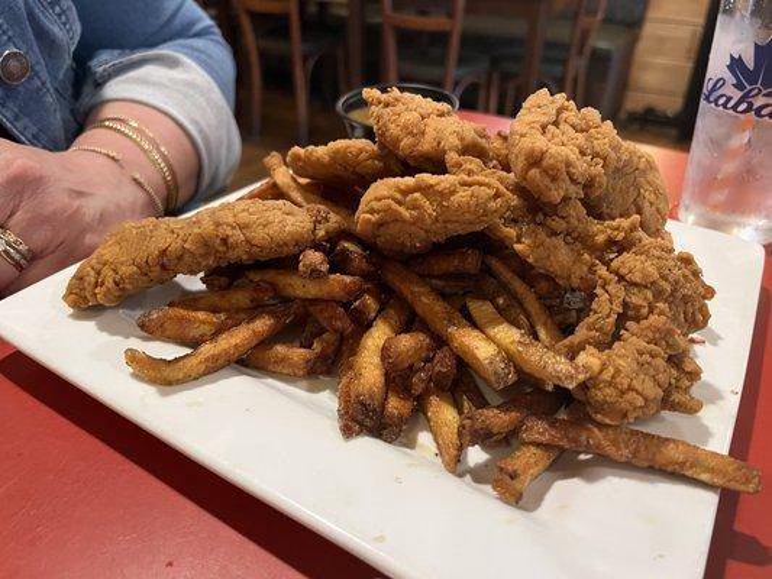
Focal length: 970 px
End to end, the small black dipping sauce cup at (361, 103) spans about 59 mm.
Between the small black dipping sauce cup at (361, 103) and the golden fried chicken strip at (194, 246), the greater distance from the camera belongs to the small black dipping sauce cup.
The seasoned french fry at (643, 452) measures 10 mm across.
